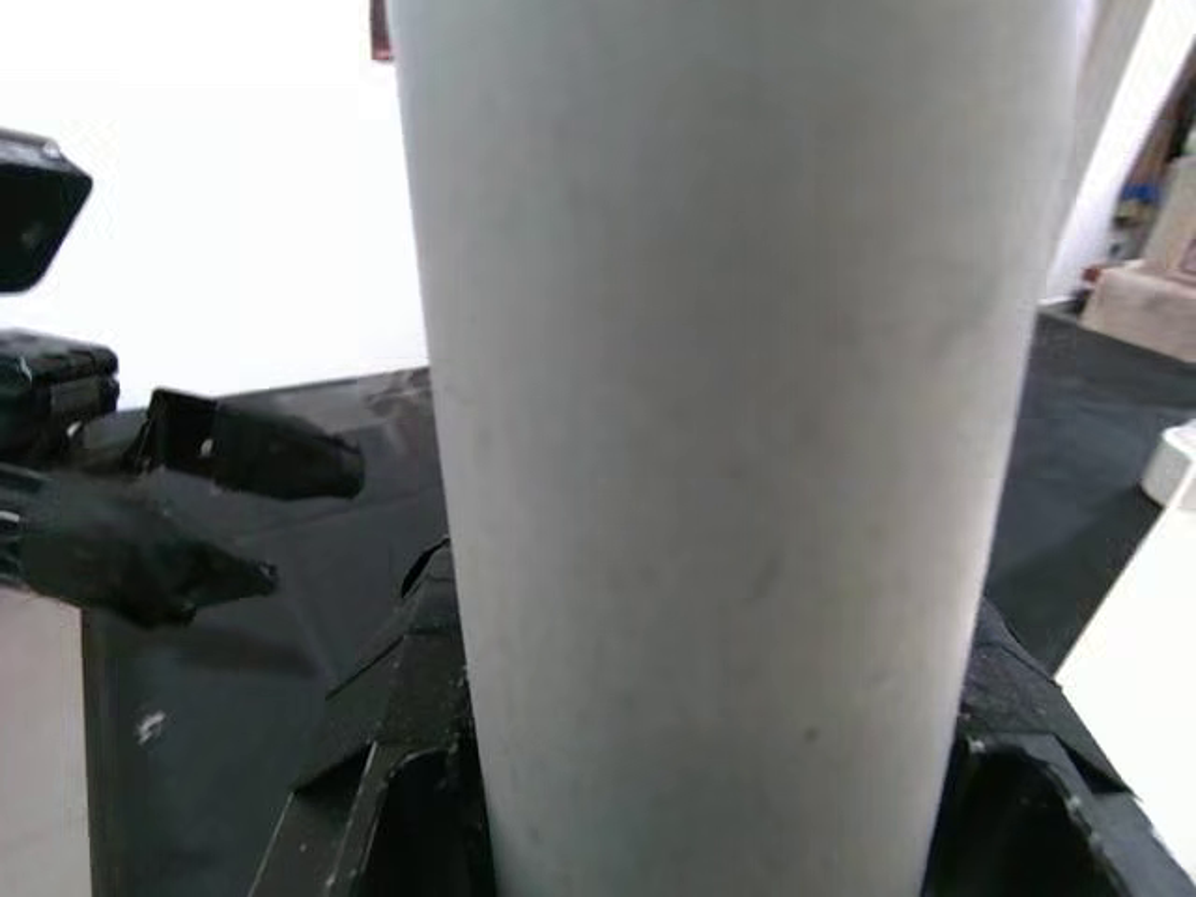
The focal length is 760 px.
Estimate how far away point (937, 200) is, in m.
0.04
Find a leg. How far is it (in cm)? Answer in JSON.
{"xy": [727, 449], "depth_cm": 4.4}
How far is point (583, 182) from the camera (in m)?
0.04
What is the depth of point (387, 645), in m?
0.07
